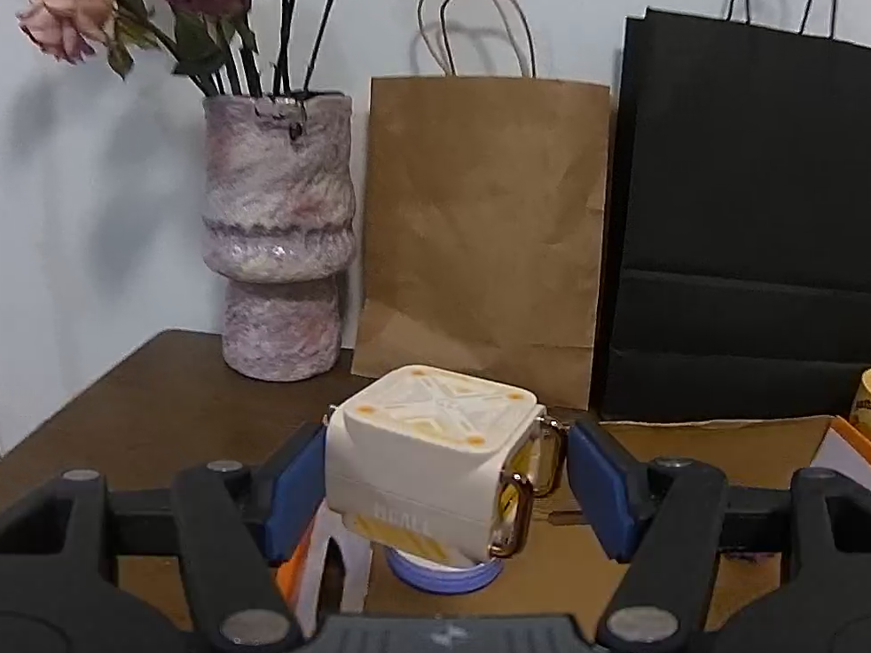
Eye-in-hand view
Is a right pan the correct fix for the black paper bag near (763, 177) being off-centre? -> yes
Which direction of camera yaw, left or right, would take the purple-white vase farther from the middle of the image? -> right
